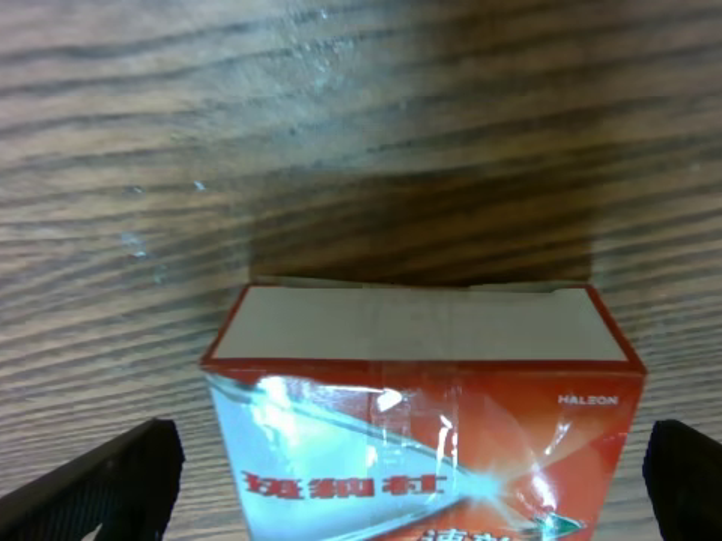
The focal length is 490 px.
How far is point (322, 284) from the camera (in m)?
0.099
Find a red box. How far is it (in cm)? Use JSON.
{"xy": [426, 406], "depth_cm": 7.8}
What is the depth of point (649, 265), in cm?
9.6
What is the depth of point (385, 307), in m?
0.091
